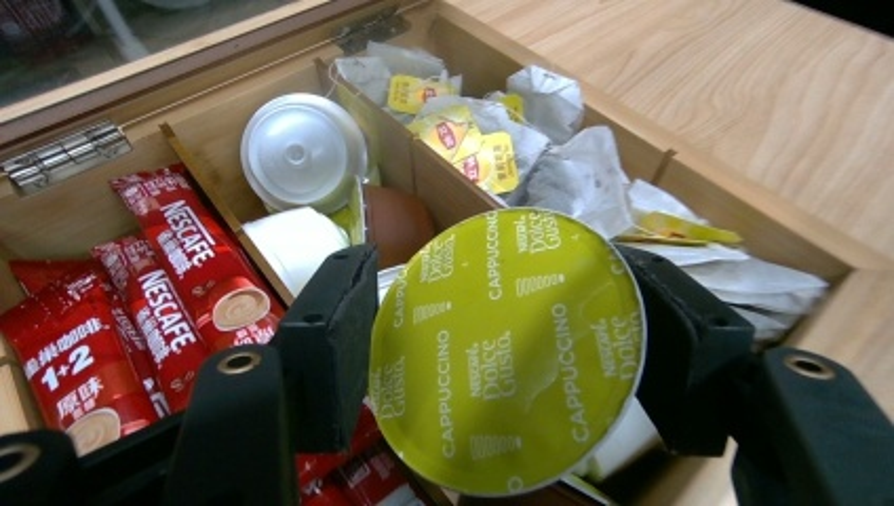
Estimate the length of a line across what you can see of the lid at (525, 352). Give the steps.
Physical span: about 4.5 cm
Opposite edges: (372, 352), (644, 352)
Span in pixels = 644 - 372 = 272 px
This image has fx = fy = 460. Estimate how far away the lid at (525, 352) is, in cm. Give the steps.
Distance = focal length * physical span / span in pixels = 460 * 4.5 / 272 = 7.6 cm
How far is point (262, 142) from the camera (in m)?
0.17
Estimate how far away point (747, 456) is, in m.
0.06
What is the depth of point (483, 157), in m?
0.19
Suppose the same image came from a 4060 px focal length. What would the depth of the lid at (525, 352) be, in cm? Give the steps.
Distance = focal length * physical span / span in pixels = 4060 * 4.5 / 272 = 67.2 cm
